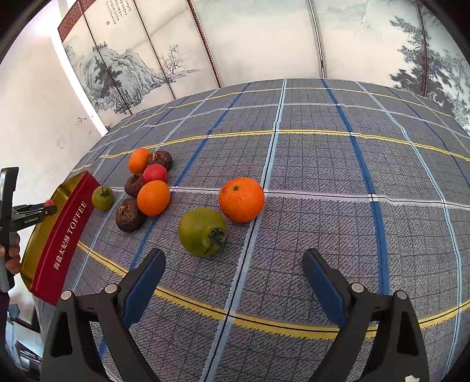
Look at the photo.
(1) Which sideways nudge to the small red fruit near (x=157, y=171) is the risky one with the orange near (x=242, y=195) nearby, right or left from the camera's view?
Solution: right
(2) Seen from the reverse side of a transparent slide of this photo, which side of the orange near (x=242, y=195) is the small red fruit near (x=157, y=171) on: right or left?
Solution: right
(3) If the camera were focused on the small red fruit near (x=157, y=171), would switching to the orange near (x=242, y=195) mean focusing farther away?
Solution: no
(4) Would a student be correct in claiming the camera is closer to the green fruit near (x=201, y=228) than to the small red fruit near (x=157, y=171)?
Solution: yes
